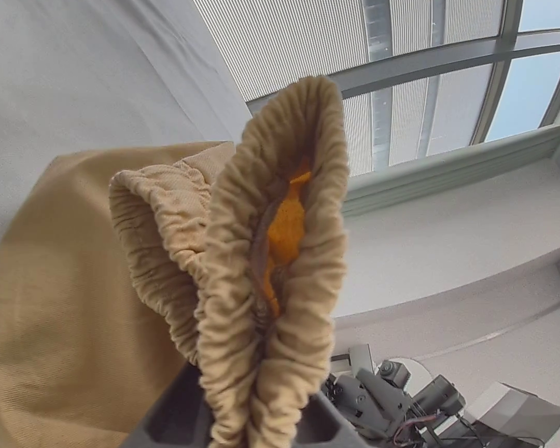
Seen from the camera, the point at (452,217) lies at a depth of 2.01m.
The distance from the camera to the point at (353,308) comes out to 1.93m.
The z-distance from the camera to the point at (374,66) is 1.30m.
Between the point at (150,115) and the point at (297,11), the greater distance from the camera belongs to the point at (297,11).
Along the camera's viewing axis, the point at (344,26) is 1.10m out.
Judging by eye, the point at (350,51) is 1.23m from the camera.
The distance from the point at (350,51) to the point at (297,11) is 0.37m.
